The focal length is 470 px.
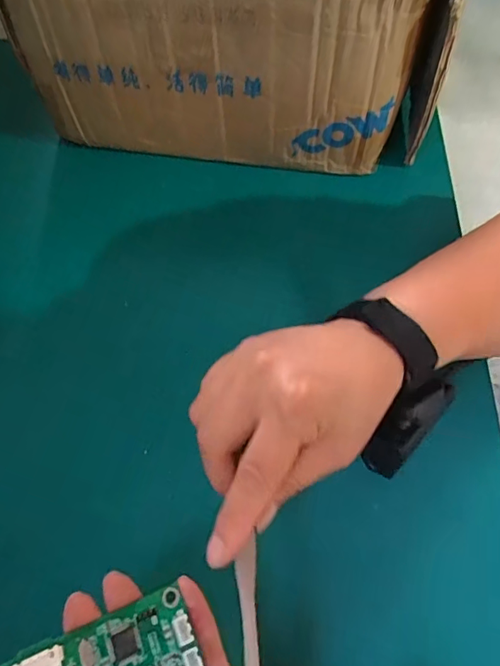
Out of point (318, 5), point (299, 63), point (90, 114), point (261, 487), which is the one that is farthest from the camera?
point (90, 114)

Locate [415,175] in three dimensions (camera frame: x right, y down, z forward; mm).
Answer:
(150, -144, 427)

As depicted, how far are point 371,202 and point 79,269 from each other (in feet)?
0.896

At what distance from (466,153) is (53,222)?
1.368 m

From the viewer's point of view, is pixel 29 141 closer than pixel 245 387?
No

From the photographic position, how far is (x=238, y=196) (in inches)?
17.14

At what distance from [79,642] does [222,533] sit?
0.241ft

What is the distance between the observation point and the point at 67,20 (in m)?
0.347

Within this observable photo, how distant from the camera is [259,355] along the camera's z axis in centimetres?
24.4

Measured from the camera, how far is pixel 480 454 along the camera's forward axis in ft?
1.033

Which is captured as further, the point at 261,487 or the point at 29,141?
the point at 29,141

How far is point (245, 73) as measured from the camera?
14.11 inches

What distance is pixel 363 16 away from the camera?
31.0 cm

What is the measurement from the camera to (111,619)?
8.71 inches

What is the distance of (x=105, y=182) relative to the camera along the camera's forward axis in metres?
0.442

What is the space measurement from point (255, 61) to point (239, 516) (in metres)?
0.320

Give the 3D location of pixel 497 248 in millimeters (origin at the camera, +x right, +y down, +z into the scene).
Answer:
(163, -57, 320)

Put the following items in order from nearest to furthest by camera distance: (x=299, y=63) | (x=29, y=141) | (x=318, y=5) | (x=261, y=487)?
(x=261, y=487)
(x=318, y=5)
(x=299, y=63)
(x=29, y=141)

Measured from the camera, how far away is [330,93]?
363 mm

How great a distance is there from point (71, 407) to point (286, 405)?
21.5 centimetres

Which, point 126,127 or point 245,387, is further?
point 126,127

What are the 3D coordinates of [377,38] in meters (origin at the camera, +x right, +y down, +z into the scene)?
(0.093, -0.215, 0.329)
